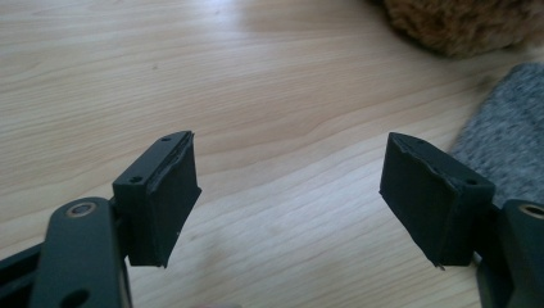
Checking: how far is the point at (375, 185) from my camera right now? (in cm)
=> 15.8 cm
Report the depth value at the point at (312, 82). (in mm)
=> 197 mm
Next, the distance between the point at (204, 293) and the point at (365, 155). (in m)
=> 0.114 m
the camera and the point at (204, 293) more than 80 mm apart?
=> yes
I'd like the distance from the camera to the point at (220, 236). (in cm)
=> 13.8 cm
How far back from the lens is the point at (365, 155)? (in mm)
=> 168 mm
